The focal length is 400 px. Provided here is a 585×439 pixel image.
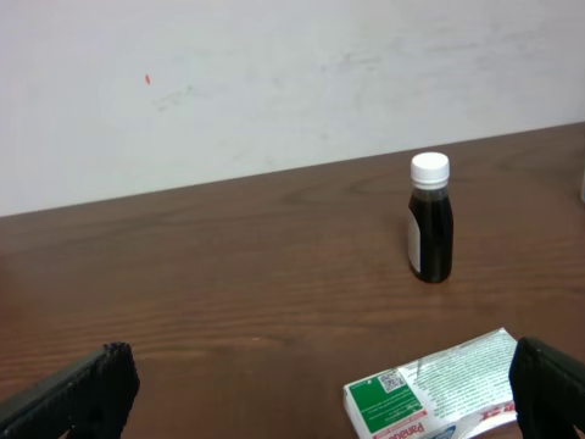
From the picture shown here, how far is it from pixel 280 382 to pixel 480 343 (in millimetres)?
144

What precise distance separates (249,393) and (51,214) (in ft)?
1.659

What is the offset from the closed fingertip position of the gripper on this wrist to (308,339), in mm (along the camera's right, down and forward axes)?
(10, 64, 229)

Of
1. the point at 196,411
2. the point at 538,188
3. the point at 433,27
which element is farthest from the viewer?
the point at 433,27

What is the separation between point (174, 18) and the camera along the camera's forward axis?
0.513m

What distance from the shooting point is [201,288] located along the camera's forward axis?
40.9 centimetres

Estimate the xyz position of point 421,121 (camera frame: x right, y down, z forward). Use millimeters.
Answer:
(191, -146, 579)

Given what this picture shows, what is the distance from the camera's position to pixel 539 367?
8.0 cm

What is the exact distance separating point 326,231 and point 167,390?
0.763 ft

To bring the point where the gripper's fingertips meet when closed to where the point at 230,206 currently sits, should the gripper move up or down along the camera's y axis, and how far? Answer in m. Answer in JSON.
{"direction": "up", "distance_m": 0.051}

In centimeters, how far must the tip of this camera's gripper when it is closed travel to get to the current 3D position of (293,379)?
21.7

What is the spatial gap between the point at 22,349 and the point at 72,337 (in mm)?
46

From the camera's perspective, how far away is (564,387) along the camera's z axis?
72 millimetres

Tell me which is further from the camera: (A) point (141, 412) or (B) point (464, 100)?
(B) point (464, 100)

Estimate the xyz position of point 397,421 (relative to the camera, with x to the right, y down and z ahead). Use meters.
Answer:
(0.060, 0.114, 0.220)

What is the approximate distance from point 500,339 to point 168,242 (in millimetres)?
382

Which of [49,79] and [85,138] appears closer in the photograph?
[49,79]

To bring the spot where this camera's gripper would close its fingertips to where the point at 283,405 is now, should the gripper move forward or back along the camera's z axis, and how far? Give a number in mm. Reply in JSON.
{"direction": "forward", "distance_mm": 182}

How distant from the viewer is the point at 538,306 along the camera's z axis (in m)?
0.306

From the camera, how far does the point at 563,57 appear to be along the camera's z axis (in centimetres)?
53.1

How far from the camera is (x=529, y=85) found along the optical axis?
0.551 metres

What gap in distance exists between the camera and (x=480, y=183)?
0.484 m

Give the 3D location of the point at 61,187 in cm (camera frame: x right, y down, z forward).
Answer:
(-36.1, -5.1, 63.7)

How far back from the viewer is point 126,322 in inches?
15.14

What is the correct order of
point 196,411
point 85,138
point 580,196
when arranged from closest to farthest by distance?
point 196,411
point 580,196
point 85,138

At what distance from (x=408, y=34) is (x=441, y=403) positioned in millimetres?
465

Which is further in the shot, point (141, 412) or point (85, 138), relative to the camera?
point (85, 138)
